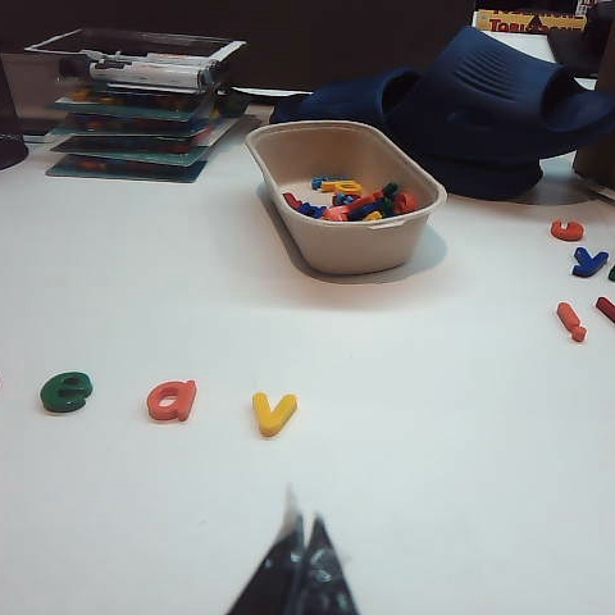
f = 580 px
If the gripper was sweeping leftward in the camera view to line up with the green letter at 65,391 and stopped now, which describes its error, overshot or stopped short?
(A) stopped short
(B) overshot
Answer: (A)
From which side should air be blown at the green letter at 65,391 to move it toward the photo's middle, right or left?
(A) right
(B) left
Answer: (B)
